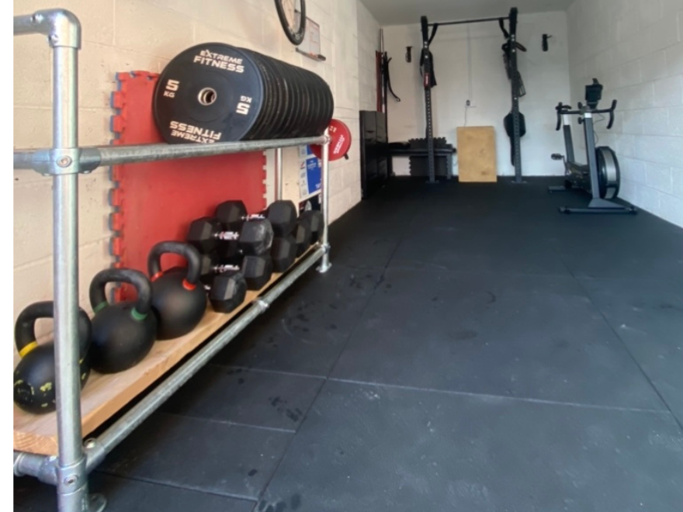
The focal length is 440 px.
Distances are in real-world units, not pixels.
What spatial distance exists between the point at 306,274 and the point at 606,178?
3174 mm

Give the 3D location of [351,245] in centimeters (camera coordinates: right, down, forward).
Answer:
(8, -8, 322)

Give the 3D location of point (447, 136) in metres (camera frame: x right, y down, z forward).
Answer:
(1.75, -1.95, 7.00)

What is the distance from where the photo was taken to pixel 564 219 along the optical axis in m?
3.72

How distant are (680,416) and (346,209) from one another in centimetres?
359

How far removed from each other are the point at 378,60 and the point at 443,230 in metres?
4.25

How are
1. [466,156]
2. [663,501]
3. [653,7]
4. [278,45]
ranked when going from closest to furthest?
[663,501] → [278,45] → [653,7] → [466,156]

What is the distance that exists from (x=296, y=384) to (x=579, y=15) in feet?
20.8

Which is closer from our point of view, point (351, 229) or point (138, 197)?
point (138, 197)

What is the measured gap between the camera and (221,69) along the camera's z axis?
5.29ft

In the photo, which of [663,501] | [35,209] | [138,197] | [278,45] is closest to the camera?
[663,501]

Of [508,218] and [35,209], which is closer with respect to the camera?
[35,209]

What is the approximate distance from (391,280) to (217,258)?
3.20 feet

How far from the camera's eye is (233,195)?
2.22 metres

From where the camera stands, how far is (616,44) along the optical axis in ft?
14.0

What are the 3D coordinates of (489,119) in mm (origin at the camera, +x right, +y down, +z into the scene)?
(2371, -2187, 6762)

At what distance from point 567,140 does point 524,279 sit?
331cm

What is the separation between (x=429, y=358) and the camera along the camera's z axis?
1.61m

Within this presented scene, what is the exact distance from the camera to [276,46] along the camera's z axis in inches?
111

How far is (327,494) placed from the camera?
1026 millimetres

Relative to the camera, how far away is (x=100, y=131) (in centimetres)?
157

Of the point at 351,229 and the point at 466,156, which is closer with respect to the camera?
the point at 351,229

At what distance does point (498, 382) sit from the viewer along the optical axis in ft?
4.65
